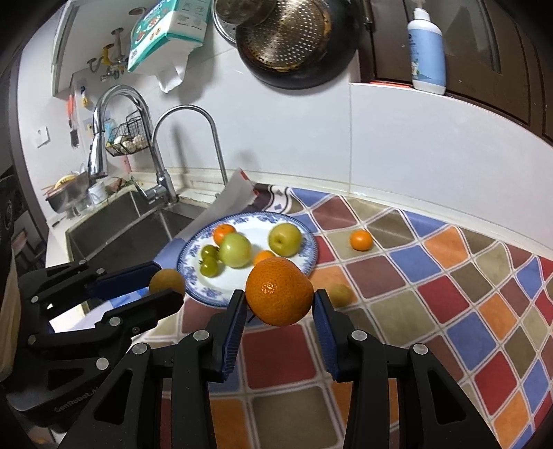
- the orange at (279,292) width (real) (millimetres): 39
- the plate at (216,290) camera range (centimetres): 26.9
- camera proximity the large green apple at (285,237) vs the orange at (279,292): orange
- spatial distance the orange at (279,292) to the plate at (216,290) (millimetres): 189
